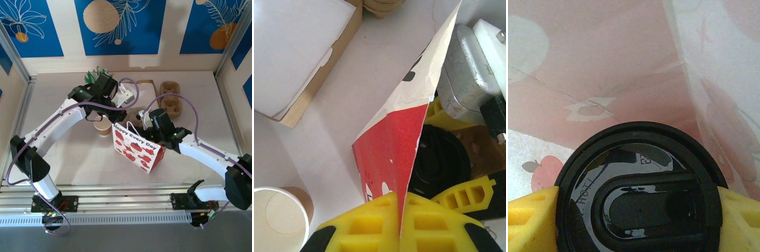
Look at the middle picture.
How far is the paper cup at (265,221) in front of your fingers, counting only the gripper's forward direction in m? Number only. 0.12
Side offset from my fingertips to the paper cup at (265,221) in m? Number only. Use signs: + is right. -0.18
